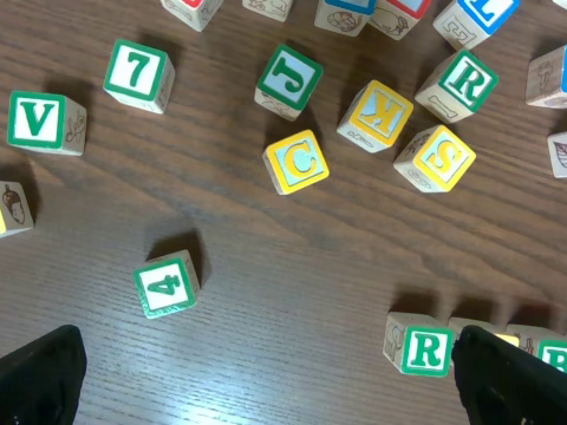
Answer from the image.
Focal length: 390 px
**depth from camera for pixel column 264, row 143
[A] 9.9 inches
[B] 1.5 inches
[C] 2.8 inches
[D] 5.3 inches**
[A]

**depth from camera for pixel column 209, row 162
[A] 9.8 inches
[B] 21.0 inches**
[A]

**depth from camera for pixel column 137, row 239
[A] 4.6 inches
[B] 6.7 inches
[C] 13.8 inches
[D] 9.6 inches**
[D]

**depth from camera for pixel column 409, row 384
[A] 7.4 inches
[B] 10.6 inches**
[B]

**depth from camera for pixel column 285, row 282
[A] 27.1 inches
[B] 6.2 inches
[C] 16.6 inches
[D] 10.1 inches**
[D]

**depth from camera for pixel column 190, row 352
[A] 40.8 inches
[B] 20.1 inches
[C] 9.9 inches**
[C]

